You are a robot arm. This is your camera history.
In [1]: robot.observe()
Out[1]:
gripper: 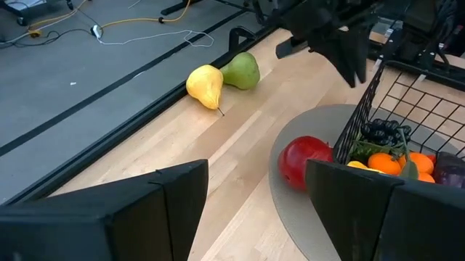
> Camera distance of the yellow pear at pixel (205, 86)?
Looks like 49.3 centimetres.
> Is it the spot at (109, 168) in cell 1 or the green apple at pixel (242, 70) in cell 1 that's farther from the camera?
The green apple at pixel (242, 70) in cell 1 is deeper.
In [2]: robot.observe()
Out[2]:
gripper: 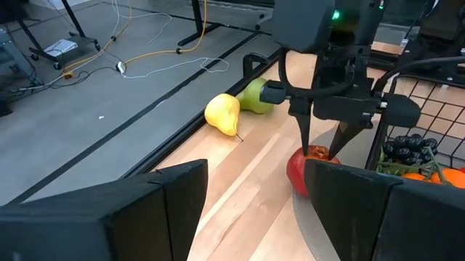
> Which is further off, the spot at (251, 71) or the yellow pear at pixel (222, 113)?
The spot at (251, 71) is further away.
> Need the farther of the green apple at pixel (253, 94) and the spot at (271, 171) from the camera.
The green apple at pixel (253, 94) is further away.
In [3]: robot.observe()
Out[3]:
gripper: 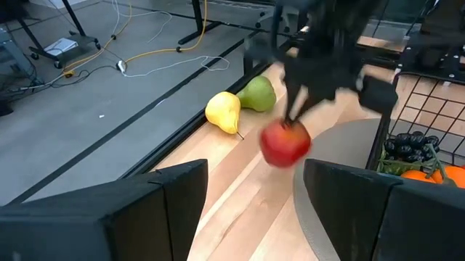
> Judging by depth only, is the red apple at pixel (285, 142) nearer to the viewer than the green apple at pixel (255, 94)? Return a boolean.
True
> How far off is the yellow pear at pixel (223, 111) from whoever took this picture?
Looks like 50.6 centimetres.
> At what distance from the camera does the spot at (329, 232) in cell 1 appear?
Roughly 8.6 centimetres from the viewpoint.
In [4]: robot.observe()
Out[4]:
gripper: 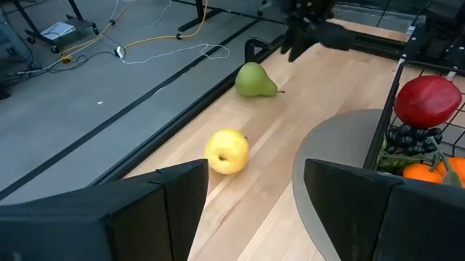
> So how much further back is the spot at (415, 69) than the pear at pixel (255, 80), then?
9.3 centimetres behind.
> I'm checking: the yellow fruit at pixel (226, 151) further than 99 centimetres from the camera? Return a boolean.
False
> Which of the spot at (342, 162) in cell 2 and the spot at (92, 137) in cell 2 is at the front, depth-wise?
Pretty sure it's the spot at (342, 162) in cell 2.
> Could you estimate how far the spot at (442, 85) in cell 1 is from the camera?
Close to 63.2 centimetres.
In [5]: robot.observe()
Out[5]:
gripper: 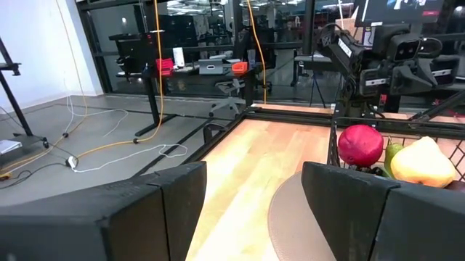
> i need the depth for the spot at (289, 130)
About 86.8 centimetres.
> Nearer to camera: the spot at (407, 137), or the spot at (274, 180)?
I'd say the spot at (274, 180).
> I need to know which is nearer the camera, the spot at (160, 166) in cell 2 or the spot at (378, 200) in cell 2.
The spot at (378, 200) in cell 2, by the look of it.
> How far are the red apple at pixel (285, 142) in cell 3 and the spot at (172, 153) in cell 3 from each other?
About 27.8 centimetres.
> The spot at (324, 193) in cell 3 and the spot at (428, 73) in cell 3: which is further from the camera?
The farther one is the spot at (428, 73) in cell 3.
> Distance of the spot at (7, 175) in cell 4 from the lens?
Roughly 151.9 centimetres from the viewpoint.
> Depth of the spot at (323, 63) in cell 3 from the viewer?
Approximately 25.6 centimetres.
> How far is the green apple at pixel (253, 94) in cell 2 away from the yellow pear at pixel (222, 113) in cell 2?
They're about 10.1 centimetres apart.
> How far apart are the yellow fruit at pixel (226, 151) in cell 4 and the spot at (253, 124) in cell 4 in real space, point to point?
About 15.8 centimetres apart.
